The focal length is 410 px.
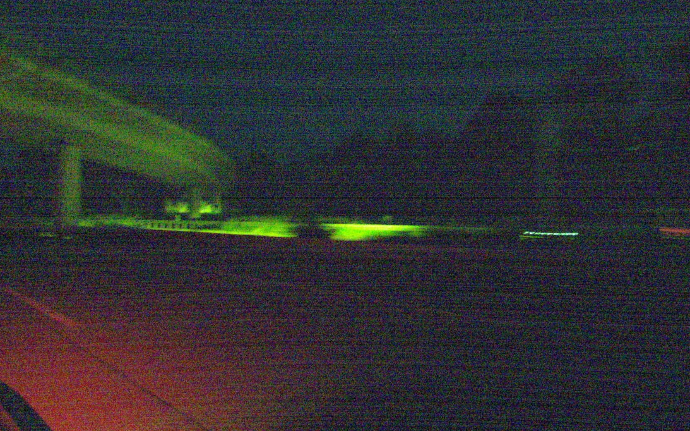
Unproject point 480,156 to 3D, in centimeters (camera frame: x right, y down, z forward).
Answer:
(1971, -829, 5963)

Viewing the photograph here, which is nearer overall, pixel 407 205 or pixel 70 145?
pixel 70 145

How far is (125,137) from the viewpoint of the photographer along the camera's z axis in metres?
24.6

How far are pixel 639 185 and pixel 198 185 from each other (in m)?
44.2

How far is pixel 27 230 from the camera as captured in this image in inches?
1055

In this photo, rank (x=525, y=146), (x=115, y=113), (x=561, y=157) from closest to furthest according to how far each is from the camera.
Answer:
(x=115, y=113) → (x=561, y=157) → (x=525, y=146)

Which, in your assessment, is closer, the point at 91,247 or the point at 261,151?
the point at 91,247

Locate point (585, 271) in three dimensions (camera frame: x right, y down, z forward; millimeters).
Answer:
(3282, 734, 5632)

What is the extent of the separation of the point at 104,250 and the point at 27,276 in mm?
5703

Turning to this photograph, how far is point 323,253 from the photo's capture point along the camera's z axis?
29.2 feet

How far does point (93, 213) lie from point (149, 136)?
44787 millimetres

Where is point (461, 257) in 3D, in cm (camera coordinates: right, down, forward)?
(193, 66, 686)

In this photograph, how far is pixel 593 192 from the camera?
126ft

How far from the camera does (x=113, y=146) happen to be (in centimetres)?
2523

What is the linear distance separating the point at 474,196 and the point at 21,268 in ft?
188

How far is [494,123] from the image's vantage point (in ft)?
195

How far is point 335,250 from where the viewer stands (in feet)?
28.2

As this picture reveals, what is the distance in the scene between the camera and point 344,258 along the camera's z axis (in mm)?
9365

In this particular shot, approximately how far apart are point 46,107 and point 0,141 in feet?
20.9

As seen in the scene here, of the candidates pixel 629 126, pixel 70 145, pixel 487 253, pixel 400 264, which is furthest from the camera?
pixel 629 126

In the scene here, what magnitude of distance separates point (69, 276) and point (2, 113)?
12.9m

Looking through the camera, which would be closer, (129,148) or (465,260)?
(465,260)

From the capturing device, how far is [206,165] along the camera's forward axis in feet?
128
